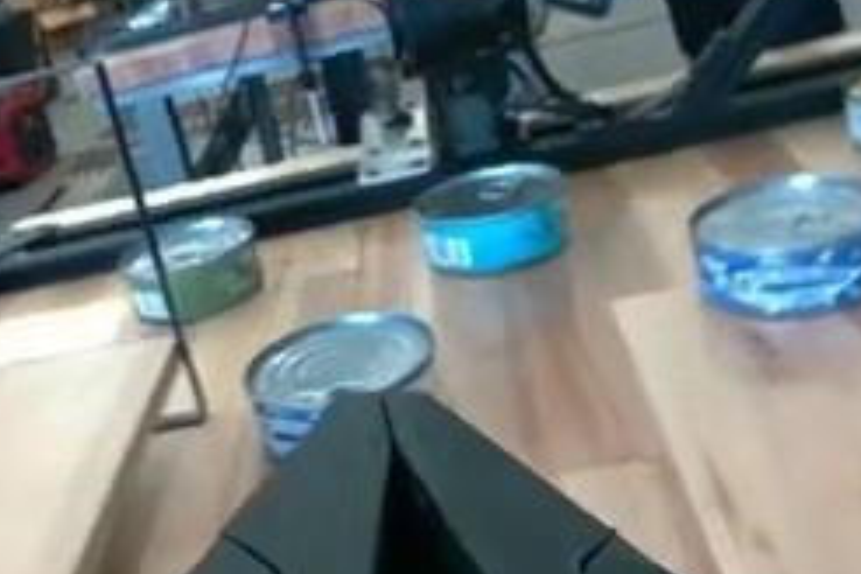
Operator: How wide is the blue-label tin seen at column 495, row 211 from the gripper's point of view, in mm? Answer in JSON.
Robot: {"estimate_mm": 77}
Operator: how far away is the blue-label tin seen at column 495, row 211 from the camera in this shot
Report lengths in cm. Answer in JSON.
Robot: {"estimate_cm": 61.2}
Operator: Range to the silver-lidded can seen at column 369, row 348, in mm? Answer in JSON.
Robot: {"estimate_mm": 516}
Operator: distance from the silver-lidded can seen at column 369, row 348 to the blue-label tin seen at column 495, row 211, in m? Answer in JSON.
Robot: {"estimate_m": 0.138}
